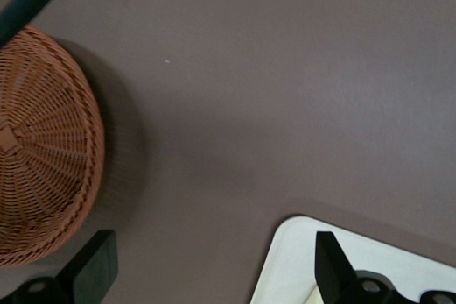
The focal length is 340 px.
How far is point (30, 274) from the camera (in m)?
0.453
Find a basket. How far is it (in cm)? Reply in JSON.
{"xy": [24, 166], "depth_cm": 42.1}
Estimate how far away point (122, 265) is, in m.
0.437
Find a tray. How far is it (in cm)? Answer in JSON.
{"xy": [287, 279], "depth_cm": 41.1}
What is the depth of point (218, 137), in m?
0.410
